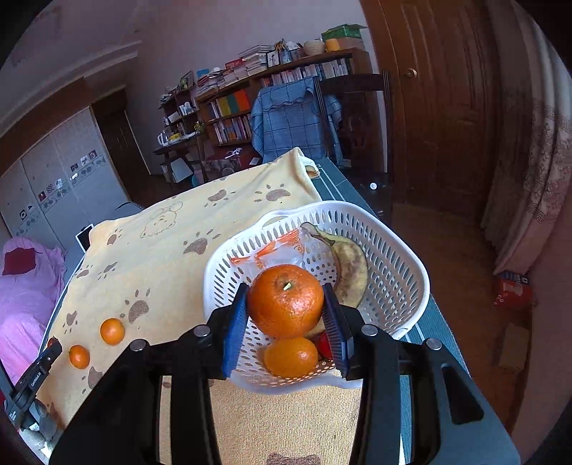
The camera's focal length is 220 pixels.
Would the large orange located at (x=285, y=299) need a longer hook than the tangerine located at (x=292, y=357) to pull it in to the camera? no
Adding atmospheric haze in post, where far objects fade toward gray, which of the large orange located at (x=285, y=299) or the tangerine located at (x=292, y=357) would fade more toward gray? the tangerine
